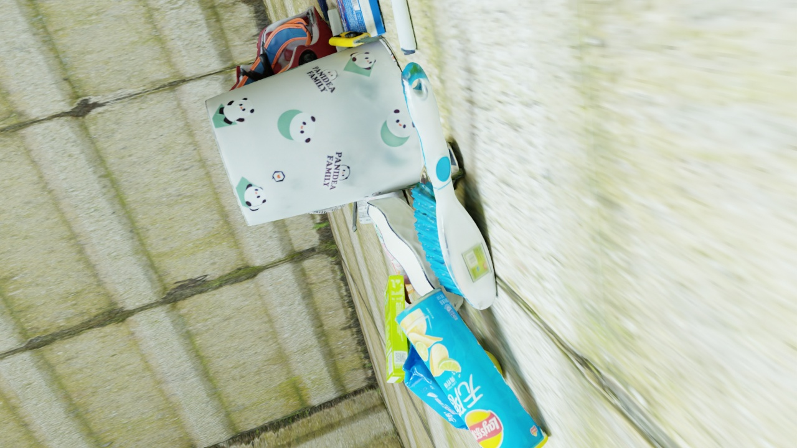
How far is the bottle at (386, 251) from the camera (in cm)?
96.7
